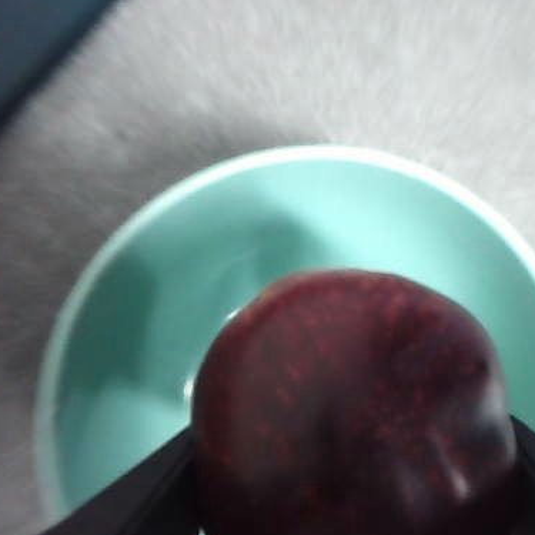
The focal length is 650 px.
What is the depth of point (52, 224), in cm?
19.6
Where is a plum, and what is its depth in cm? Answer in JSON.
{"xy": [355, 447], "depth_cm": 9.4}
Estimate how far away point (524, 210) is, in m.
0.224
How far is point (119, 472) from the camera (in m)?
0.158
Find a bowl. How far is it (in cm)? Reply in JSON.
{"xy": [267, 214], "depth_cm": 17.3}
